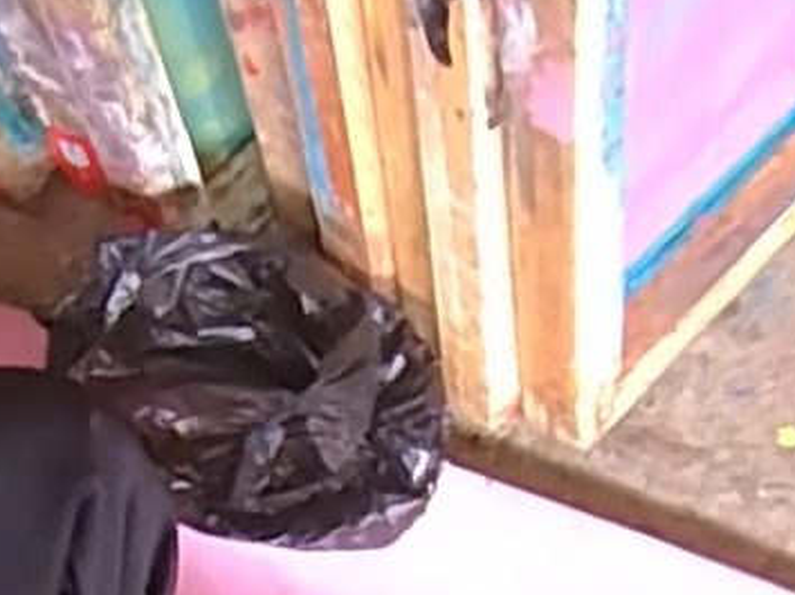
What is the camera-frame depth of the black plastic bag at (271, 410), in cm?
66.9
